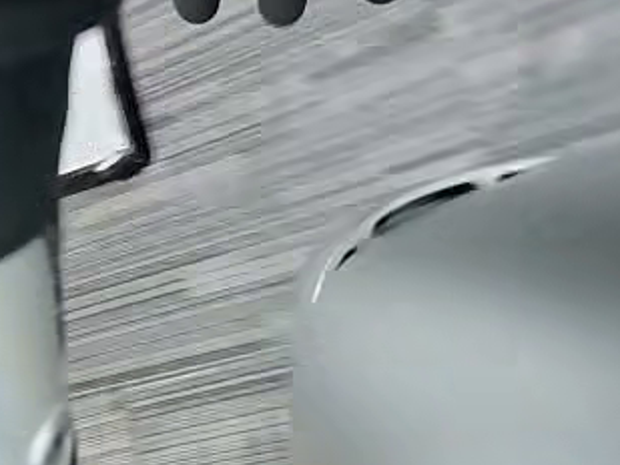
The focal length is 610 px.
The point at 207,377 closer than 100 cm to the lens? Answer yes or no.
yes
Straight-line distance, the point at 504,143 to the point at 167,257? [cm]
36.3 cm
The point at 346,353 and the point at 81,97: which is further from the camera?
the point at 81,97
